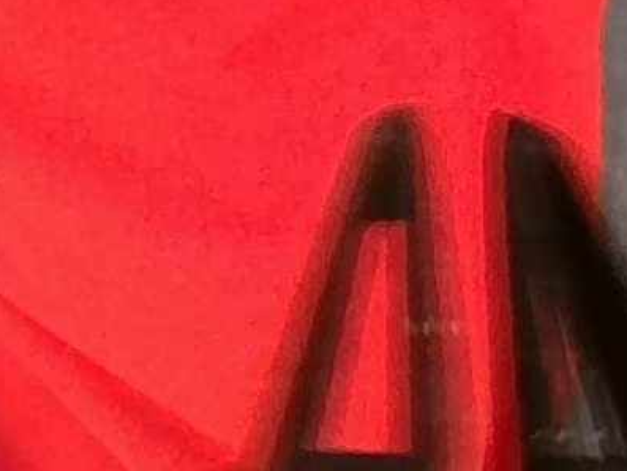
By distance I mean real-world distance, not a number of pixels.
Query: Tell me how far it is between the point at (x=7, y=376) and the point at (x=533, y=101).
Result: 12.1 cm.
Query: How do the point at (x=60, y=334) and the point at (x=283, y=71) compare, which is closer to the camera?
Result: The point at (x=283, y=71).
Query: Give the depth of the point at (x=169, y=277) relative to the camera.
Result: 18.3 cm.
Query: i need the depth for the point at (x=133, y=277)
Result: 18.4 cm.
